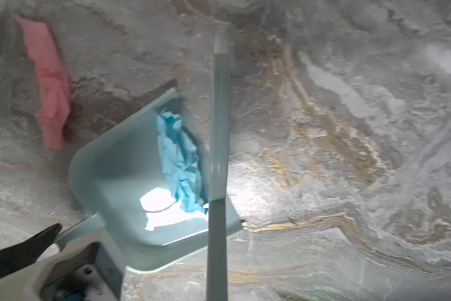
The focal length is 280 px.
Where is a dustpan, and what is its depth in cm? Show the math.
Position in the image: (115, 174)
Edge pixels: (114, 127), (138, 271)
Size in pixels = √((138 − 114)² + (271 − 127)²) = 146 px
Actual size ≈ 13.8 cm
Distance from the camera = focal length × actual size / size in pixels = 280 × 13.8 / 146 = 26.5 cm
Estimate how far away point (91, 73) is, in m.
0.23
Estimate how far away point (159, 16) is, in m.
0.21
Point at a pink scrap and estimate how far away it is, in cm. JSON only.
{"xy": [39, 38], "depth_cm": 22.1}
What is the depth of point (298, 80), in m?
0.21
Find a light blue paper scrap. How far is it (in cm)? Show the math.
Position in the image: (178, 153)
Edge pixels: (169, 111), (191, 212)
Size in pixels = √((191 − 169)² + (212 − 111)²) = 103 px
Actual size ≈ 8.4 cm
Distance from the camera = focal length × actual size / size in pixels = 280 × 8.4 / 103 = 22.8 cm
